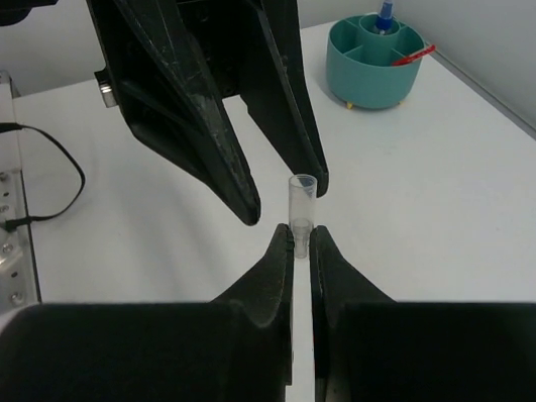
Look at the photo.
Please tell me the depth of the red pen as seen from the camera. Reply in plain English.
In camera coordinates, the red pen has a depth of 56.6 cm.

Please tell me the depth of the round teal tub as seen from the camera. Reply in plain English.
In camera coordinates, the round teal tub has a depth of 58.8 cm.

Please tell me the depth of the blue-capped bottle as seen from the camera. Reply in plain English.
In camera coordinates, the blue-capped bottle has a depth of 57.1 cm.

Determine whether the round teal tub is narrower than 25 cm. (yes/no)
yes

